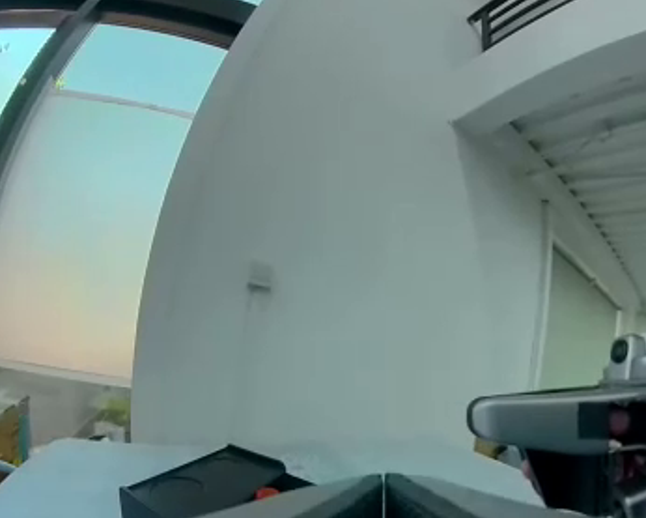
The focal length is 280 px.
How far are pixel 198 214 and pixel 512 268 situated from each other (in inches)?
69.04

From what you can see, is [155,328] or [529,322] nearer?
[155,328]

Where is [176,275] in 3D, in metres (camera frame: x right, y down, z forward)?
(-0.475, 0.037, 0.909)

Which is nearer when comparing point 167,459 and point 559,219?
point 167,459

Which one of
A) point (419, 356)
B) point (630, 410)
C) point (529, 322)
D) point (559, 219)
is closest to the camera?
point (630, 410)

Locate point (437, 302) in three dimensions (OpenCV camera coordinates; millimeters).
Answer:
(554, 194, 1286)

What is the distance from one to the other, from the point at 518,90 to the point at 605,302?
372.1cm

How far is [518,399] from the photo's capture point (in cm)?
11.4

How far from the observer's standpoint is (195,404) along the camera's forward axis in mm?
842

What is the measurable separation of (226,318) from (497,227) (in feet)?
5.244

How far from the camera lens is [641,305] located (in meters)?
3.049

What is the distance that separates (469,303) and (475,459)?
2.959 ft

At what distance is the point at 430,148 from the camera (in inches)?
57.42

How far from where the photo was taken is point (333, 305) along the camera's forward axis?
3.573 ft

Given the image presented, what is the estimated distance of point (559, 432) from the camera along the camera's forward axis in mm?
90

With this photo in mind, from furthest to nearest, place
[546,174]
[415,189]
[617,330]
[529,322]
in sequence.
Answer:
[617,330], [546,174], [529,322], [415,189]

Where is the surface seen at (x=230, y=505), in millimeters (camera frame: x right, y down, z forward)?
(-148, 324, 294)

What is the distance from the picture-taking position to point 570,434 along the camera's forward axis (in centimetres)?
8.5

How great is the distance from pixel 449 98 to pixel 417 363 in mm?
1610

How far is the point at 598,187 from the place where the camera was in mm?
1787

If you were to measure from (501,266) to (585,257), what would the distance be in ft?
6.593

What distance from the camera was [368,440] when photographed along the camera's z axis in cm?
101.6

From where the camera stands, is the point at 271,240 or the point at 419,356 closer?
the point at 271,240
